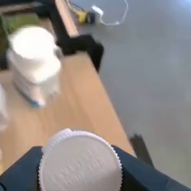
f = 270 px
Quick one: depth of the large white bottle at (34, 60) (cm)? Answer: The large white bottle at (34, 60) sits about 23.7 cm away.
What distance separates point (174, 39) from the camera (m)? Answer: Close to 1.837 m.
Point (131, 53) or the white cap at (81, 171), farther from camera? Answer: I'd go with point (131, 53).
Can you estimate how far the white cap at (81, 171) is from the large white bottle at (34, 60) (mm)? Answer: They're about 172 mm apart.
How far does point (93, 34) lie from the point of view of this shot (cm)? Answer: 174.4 cm from the camera.
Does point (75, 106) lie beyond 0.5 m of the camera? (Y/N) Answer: N
